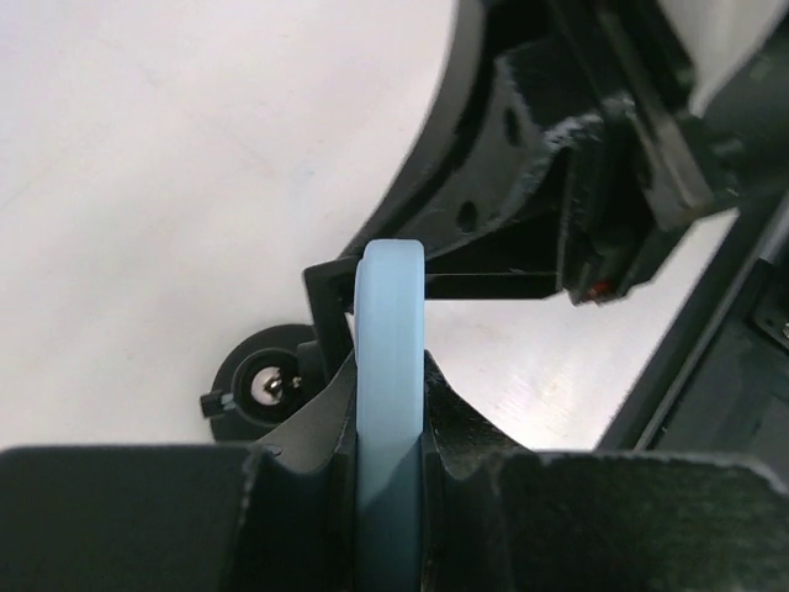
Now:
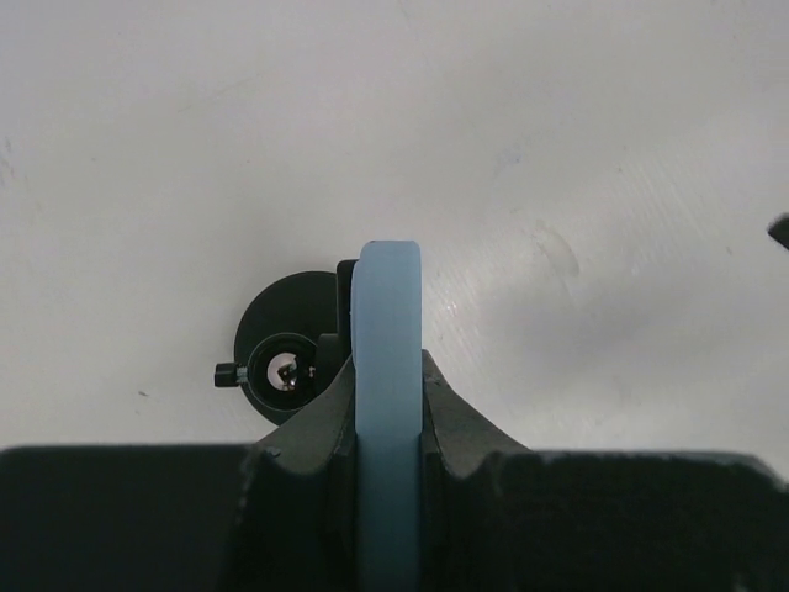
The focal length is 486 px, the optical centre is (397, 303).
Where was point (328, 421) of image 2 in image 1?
on the gripper
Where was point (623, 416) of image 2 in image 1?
[528, 340]
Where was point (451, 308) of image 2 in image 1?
hidden
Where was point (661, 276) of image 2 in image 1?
hidden
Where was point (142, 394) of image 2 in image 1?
hidden
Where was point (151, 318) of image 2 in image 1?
[26, 423]
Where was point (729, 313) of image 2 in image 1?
hidden
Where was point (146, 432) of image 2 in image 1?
hidden
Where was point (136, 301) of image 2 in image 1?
[3, 412]
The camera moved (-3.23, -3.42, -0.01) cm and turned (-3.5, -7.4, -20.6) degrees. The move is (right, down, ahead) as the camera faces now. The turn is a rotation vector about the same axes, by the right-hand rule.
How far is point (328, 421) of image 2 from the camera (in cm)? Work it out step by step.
In image 1: it moves with the camera, so can't triangulate
Depth ≈ 9.0 cm
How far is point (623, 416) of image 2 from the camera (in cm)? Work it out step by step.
In image 1: (528, 340)
Lens distortion: small
Corrected for the turn = (528, 340) rotated by (3.5, 7.4, 20.6) degrees = (579, 368)
Shift in y = 368 - 416 = -48 px
Pixels from centre = 368 - 303 = 65 px
Depth = (focal length · move down - pixels from centre · move ahead) / shift = (486 · (-3.42) - 65 · (-0.01)) / (-48) = (-1662.12 - (-0.65)) / (-48) = -1661.47 / (-48) = 34.6 cm
